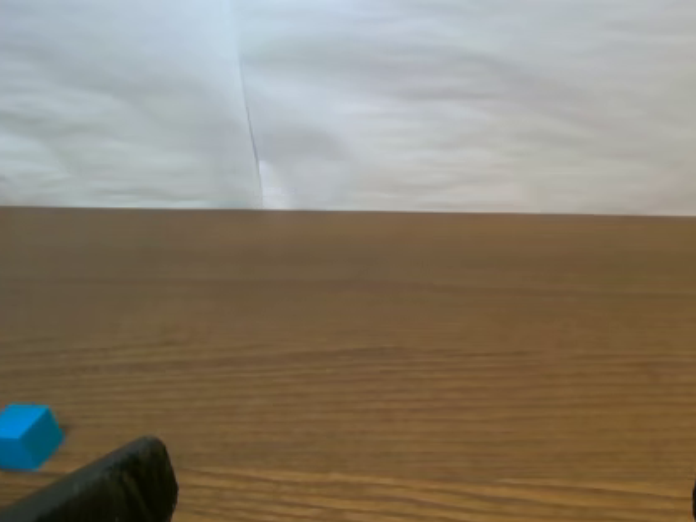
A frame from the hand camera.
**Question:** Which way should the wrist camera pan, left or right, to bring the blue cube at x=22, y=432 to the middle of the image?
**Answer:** left

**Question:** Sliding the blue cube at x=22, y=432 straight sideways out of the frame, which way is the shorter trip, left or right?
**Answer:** left

